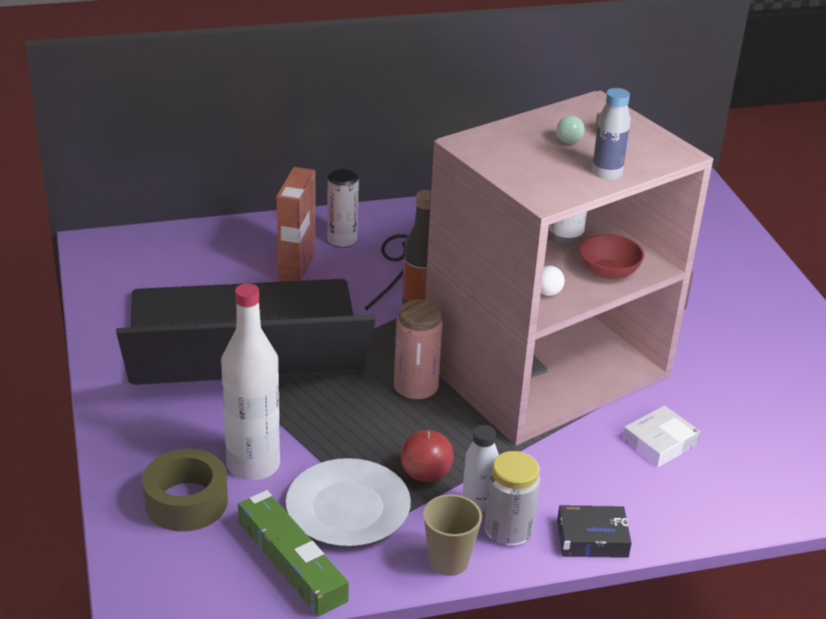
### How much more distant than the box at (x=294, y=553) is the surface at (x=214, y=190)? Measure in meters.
The surface at (x=214, y=190) is farther by 0.69 meters.

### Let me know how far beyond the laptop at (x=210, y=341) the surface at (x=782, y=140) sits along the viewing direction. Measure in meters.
Just about 2.67 meters.

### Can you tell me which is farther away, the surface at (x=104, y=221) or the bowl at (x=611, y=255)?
the surface at (x=104, y=221)

